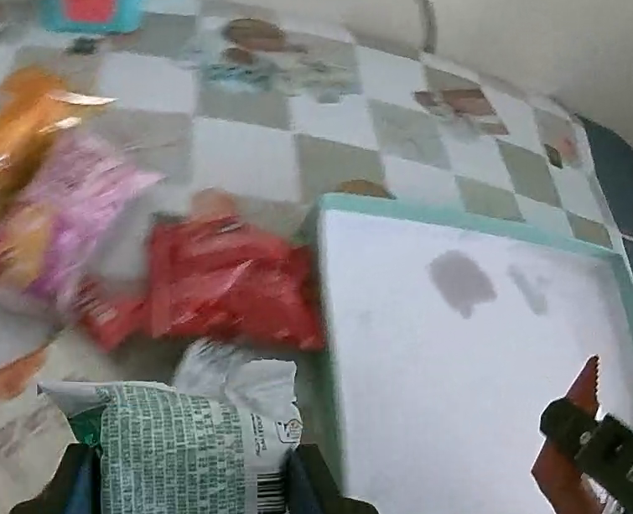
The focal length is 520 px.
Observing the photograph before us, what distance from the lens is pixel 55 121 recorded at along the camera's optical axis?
0.248 meters

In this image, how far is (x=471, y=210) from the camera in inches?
14.99

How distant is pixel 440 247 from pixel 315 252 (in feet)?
0.345

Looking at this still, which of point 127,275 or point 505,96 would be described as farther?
point 505,96

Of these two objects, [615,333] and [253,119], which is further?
[615,333]

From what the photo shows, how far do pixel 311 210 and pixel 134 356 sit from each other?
0.413ft

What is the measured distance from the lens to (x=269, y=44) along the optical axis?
1.291 feet

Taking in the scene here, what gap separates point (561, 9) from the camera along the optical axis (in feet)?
1.448

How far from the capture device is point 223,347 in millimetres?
228

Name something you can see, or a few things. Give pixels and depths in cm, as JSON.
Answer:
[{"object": "tray", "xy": [476, 353], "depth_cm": 30.9}, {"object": "pink packet", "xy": [66, 218], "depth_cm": 21.5}, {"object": "green-and-white snack packet", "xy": [190, 504], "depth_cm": 10.3}, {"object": "orange packet", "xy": [16, 137], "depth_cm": 22.9}]

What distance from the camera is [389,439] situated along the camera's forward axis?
0.846 ft

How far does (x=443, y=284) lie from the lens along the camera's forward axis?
1.065ft

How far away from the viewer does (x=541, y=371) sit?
0.327 metres

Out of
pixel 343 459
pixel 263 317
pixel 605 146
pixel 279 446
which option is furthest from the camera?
pixel 605 146

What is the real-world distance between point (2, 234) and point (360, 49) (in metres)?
0.340

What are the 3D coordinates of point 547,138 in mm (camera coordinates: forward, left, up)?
(485, -242, 124)

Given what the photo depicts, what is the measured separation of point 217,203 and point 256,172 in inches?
1.48

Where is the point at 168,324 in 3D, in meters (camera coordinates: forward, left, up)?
(0.214, 0.063, -0.029)
